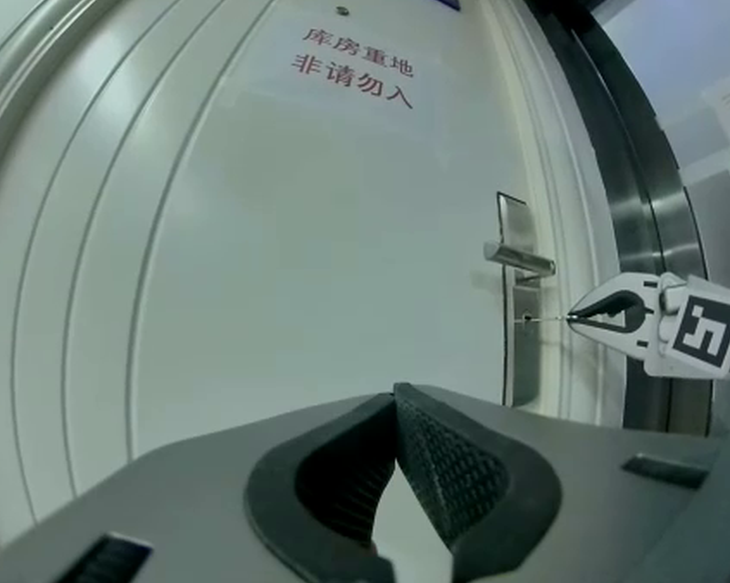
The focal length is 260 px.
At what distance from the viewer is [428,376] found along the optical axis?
11.33 inches

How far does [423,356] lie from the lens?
0.29m

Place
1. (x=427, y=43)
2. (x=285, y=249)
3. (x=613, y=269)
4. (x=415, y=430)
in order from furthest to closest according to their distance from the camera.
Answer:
1. (x=613, y=269)
2. (x=427, y=43)
3. (x=285, y=249)
4. (x=415, y=430)

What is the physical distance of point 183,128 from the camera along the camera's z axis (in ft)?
0.74

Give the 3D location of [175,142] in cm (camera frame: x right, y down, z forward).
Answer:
(-20.8, -15.3, 22.2)

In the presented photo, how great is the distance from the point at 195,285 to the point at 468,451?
248mm

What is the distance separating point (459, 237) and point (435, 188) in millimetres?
73

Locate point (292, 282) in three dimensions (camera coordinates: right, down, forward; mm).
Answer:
(-71, -9, 252)

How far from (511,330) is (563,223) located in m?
0.22

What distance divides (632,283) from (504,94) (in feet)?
1.56

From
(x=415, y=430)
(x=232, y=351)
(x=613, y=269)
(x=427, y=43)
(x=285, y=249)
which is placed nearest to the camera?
(x=415, y=430)

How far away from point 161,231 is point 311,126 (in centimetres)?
20.0

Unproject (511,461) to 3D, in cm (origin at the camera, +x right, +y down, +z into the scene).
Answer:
(3.6, 4.4, 5.4)

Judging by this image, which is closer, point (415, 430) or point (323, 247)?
point (415, 430)

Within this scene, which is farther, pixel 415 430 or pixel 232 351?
pixel 232 351

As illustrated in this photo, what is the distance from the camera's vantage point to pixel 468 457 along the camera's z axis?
6.5cm

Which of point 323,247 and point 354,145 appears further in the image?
point 354,145

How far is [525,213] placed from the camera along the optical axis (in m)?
0.37

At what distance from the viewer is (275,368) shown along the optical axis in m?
0.24

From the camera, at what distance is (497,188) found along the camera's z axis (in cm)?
36.0

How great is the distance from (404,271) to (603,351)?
0.38m

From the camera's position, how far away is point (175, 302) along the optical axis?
8.49 inches

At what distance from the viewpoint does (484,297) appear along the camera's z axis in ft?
1.07
